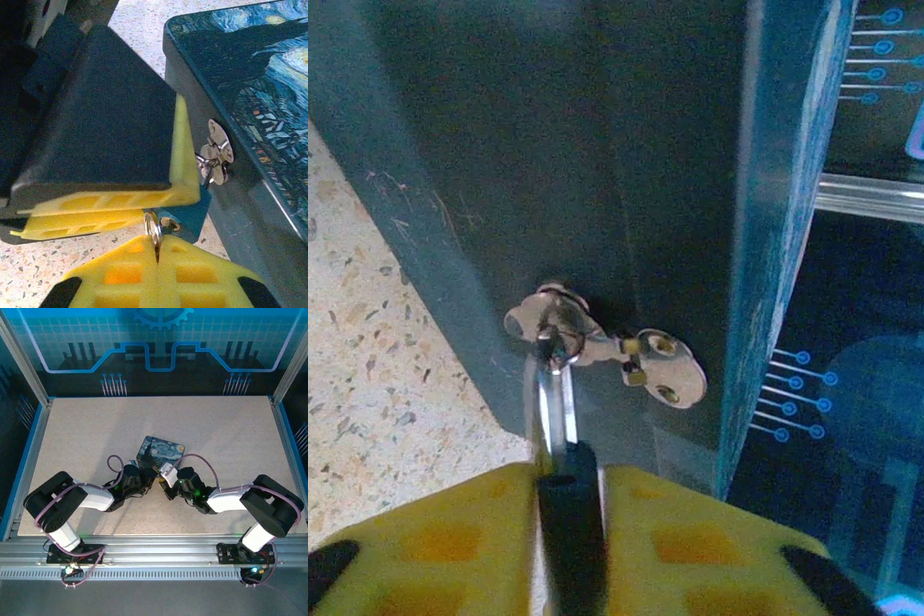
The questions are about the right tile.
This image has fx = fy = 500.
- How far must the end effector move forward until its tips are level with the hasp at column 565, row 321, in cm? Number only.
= 1.3
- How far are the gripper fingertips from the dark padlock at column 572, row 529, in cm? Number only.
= 1.1
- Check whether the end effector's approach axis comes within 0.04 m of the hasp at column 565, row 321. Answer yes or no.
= Yes
